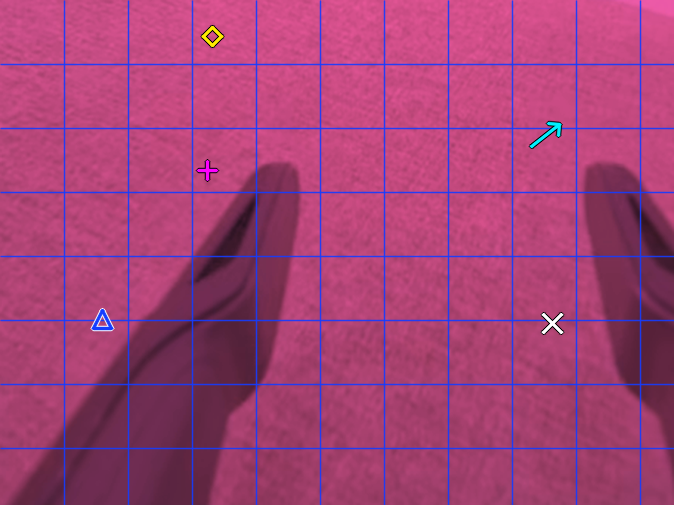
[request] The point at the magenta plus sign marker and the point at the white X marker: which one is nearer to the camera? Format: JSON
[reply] {"value": "point at the white X marker"}
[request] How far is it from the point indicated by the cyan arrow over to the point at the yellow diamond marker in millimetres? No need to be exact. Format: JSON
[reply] {"value_mm": 106}
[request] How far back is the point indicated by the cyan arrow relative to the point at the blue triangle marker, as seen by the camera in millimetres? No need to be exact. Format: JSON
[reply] {"value_mm": 54}
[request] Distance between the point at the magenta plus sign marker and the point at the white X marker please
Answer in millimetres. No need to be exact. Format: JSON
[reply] {"value_mm": 84}
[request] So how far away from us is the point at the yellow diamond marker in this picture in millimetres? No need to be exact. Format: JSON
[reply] {"value_mm": 216}
